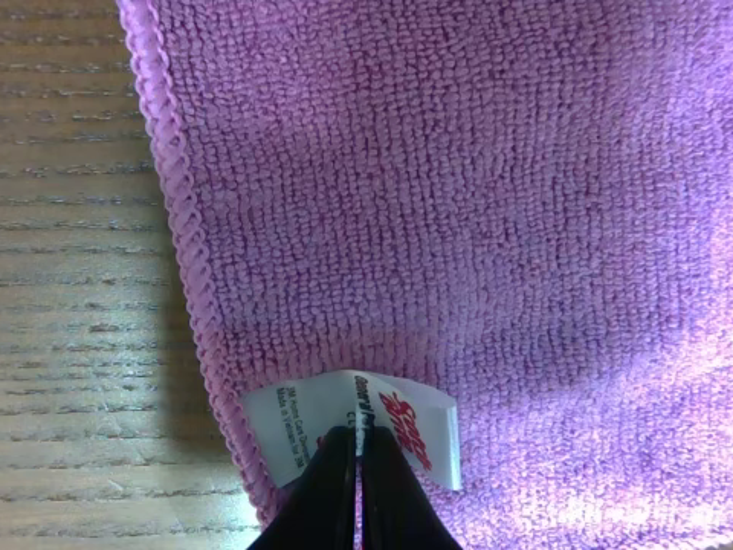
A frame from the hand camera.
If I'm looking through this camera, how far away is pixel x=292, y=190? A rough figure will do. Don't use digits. three inches
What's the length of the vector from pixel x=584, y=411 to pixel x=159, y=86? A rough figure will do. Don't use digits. four inches
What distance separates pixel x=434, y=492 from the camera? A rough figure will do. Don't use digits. four inches
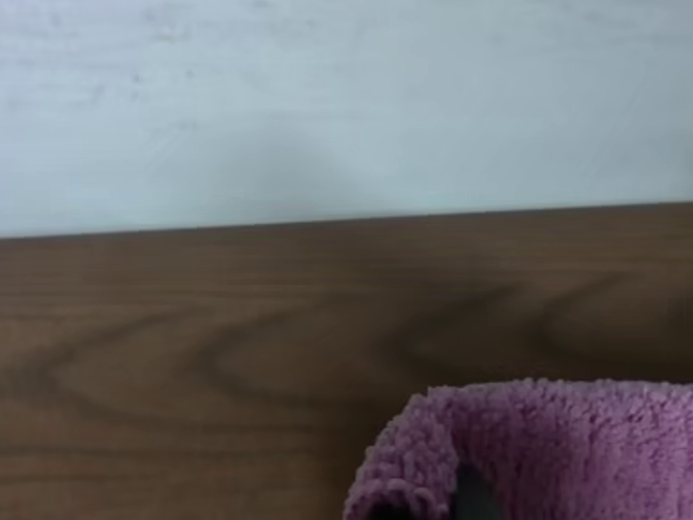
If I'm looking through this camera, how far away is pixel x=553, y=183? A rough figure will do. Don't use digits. seventeen inches
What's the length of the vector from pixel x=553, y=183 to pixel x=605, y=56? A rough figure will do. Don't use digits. four inches
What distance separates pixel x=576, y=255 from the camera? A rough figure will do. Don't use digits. sixteen inches
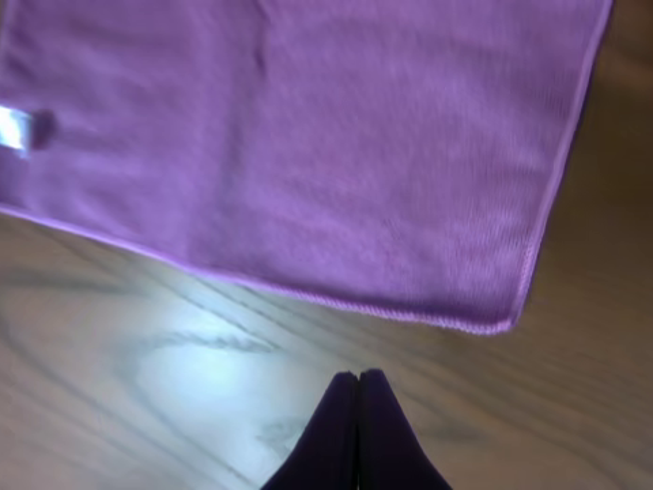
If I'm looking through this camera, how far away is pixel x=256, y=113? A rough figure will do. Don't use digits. nine inches
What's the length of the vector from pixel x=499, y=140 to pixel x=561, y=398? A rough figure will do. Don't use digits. five inches
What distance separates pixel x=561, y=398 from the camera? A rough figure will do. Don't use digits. eight inches
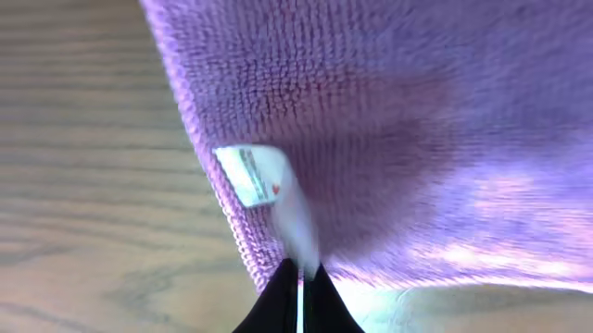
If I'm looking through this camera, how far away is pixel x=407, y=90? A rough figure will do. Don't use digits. three inches
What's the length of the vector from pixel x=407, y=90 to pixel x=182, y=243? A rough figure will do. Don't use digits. four inches
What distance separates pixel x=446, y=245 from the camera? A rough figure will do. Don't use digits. four inches
